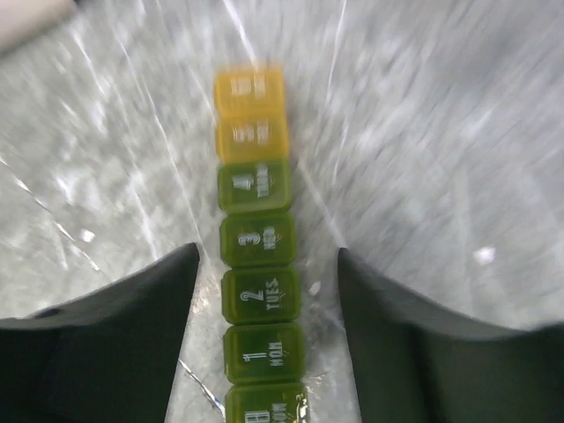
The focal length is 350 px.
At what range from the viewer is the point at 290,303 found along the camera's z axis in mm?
180

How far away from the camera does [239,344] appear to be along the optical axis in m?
0.175

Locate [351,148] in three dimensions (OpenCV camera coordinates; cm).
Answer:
(4.5, -4.2, 22.3)

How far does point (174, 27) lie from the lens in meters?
0.241

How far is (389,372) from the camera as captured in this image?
0.078m

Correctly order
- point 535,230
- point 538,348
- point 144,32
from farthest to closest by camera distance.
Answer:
point 144,32
point 535,230
point 538,348

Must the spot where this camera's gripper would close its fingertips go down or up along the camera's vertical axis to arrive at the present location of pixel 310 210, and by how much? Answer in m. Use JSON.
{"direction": "up", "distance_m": 0.020}

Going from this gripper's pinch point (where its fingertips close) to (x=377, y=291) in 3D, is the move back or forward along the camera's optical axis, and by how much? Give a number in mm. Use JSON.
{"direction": "back", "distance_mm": 54}

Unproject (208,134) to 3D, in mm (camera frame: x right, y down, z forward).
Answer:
(-47, -52, 225)

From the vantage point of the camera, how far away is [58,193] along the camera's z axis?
0.710 ft

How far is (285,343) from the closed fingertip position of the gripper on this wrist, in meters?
0.056

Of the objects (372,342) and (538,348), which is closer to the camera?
(538,348)

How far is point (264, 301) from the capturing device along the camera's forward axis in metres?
0.180

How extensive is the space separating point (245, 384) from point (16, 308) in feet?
0.475

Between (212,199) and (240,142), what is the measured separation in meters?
0.042

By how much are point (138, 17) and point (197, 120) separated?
92mm

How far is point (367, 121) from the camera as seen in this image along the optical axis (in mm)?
227

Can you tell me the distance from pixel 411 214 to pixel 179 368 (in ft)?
0.546

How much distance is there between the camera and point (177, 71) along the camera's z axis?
9.20 inches

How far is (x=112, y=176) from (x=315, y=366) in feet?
0.558

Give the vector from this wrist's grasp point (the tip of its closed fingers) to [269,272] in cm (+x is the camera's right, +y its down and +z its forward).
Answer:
(0.0, 1.3, 3.3)

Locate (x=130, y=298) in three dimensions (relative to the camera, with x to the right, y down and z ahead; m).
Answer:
(-0.038, 0.022, 0.088)

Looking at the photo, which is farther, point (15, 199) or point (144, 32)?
point (144, 32)

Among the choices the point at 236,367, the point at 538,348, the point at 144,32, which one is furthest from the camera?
the point at 144,32

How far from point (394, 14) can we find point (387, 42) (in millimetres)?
24

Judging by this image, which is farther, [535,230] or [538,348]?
[535,230]

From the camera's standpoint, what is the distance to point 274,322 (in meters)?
0.179
